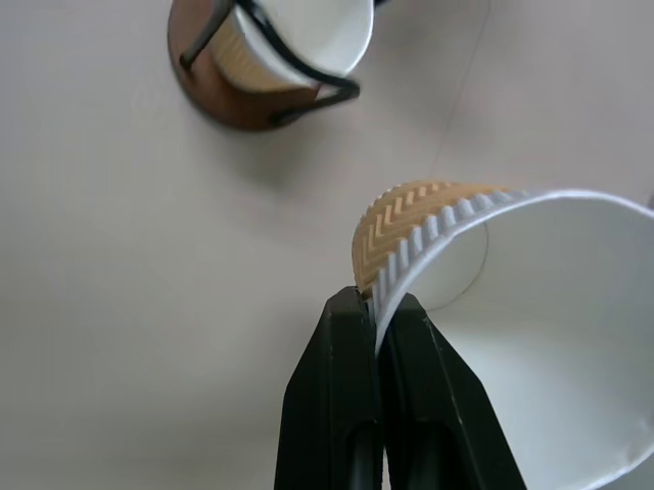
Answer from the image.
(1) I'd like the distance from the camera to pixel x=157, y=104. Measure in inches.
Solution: Close to 10 inches.
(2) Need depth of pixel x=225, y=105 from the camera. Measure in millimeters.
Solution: Approximately 262 millimeters.
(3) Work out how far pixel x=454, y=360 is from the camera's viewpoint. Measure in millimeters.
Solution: About 66 millimeters from the camera.
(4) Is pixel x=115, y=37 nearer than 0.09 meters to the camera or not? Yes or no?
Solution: No
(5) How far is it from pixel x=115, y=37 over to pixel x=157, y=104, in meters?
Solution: Roughly 0.04 meters in a straight line.
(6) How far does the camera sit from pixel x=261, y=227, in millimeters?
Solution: The camera is 300 millimeters from pixel x=261, y=227.
